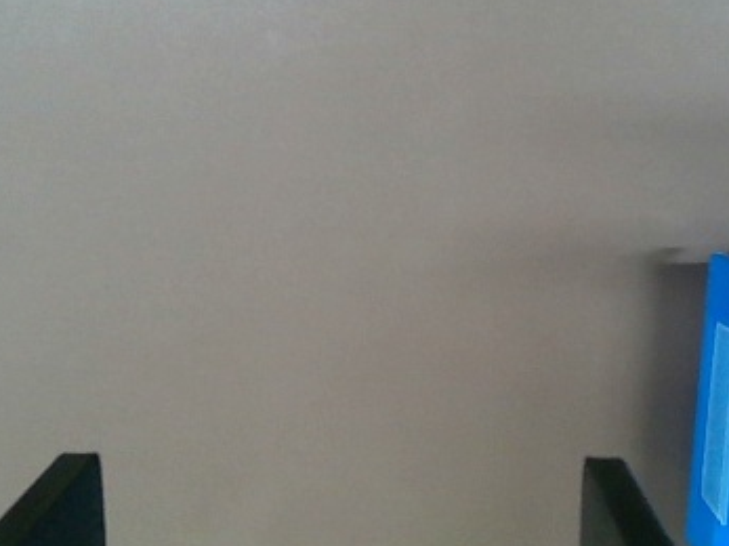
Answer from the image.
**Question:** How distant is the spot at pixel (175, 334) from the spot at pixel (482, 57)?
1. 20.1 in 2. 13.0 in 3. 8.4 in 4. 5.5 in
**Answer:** 2.

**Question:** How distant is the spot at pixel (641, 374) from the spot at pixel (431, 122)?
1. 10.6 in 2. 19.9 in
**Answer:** 1.

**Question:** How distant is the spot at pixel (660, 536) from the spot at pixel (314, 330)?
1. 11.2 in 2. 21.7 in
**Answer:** 2.

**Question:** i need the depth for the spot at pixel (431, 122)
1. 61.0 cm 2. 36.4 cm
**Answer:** 1.

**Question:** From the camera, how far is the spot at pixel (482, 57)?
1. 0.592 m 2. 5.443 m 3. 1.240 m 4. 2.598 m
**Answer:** 1.

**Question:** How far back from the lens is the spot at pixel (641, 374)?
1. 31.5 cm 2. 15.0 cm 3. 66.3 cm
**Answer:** 3.

